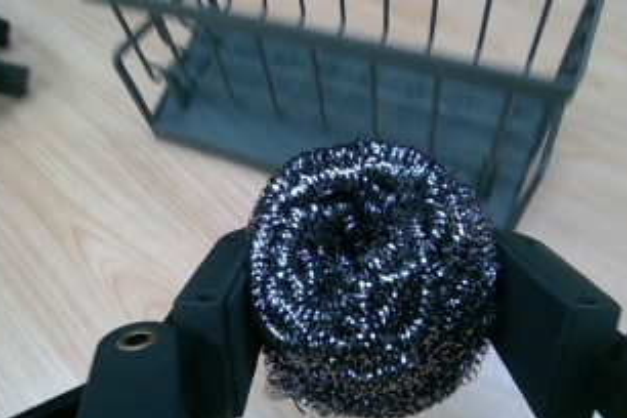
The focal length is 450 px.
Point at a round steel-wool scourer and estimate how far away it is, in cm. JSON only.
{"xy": [373, 251], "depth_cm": 8.4}
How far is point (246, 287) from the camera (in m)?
0.085
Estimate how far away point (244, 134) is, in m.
0.265
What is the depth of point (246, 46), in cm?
27.5
